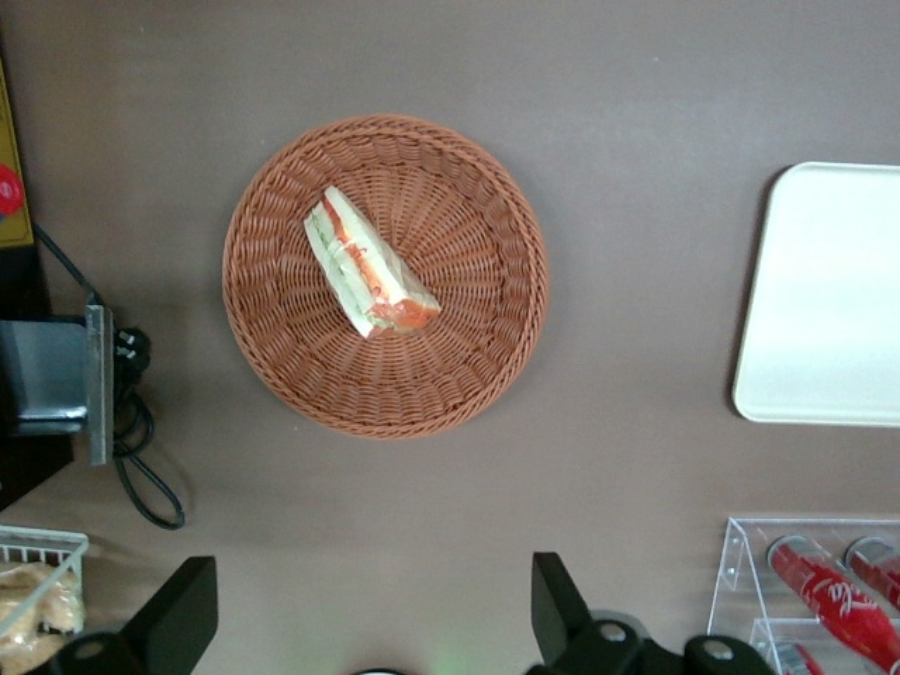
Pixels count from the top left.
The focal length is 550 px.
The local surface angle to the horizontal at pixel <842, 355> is 1°.
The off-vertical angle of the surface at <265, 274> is 36°.
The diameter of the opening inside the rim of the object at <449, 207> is 272 millimeters.
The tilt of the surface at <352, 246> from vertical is 50°.
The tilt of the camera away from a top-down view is 15°.
